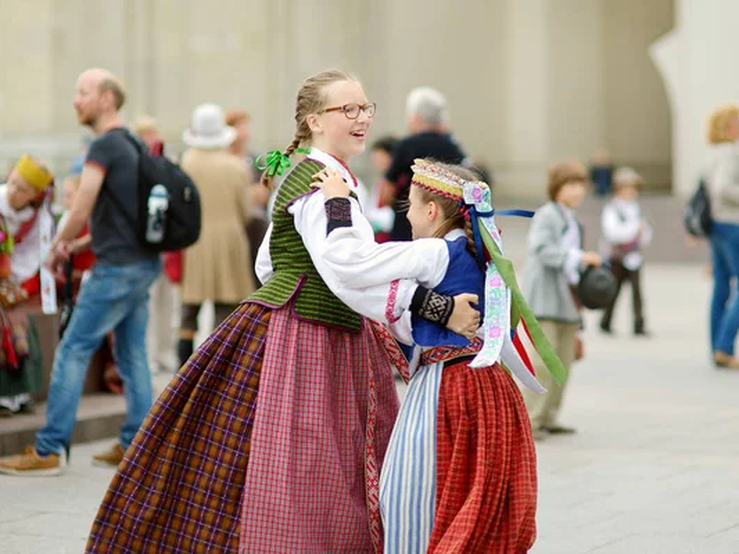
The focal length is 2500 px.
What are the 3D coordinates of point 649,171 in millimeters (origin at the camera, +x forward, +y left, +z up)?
(51328, -5756, 2180)

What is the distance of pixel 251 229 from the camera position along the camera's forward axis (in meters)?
17.0

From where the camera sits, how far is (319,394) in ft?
25.0

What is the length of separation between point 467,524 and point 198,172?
30.2ft

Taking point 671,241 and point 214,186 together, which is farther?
point 671,241

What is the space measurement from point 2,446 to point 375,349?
4495 millimetres

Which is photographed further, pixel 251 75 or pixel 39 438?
pixel 251 75

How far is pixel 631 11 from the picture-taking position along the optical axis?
5063 cm

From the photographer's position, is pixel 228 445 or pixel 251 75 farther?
pixel 251 75

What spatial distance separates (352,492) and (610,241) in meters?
14.8

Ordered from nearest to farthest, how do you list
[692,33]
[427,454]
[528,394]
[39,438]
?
1. [427,454]
2. [39,438]
3. [528,394]
4. [692,33]

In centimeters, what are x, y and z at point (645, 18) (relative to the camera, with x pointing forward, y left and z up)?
(5066, -560, 525)

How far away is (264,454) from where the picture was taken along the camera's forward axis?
7510 mm

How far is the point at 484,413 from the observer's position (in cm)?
739

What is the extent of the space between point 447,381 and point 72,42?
29.5 metres

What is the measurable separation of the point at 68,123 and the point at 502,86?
14.4m

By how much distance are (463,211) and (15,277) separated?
5.87 metres

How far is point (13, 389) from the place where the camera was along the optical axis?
12.8m

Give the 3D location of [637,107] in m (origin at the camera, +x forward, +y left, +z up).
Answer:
(50.90, -5.45, 3.46)

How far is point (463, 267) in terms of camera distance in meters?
7.53

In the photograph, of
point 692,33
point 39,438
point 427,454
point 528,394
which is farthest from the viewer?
point 692,33

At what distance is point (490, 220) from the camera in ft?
24.9

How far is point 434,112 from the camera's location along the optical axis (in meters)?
15.9
